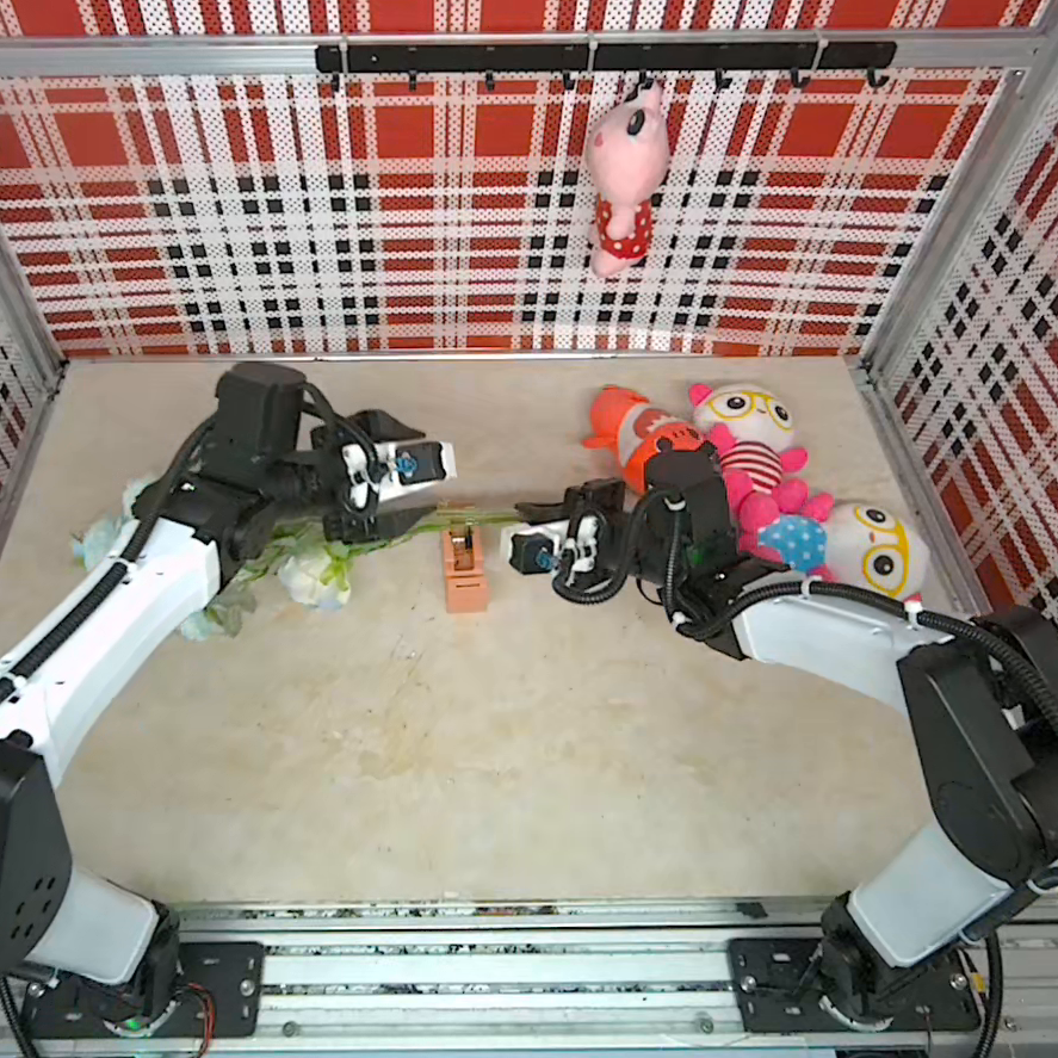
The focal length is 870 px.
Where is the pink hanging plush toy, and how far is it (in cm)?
(626, 144), 91.4 cm
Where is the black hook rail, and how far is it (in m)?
(336, 59), 0.894 m
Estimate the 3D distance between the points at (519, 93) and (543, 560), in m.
0.541
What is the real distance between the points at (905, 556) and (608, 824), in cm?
43.1
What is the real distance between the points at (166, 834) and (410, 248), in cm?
74.6
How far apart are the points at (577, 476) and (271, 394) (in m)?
0.565
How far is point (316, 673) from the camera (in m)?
0.943
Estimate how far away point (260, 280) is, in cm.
119.0
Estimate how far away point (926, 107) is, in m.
0.982
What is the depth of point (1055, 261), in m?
0.933
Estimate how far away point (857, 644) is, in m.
0.559
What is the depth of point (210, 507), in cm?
59.8
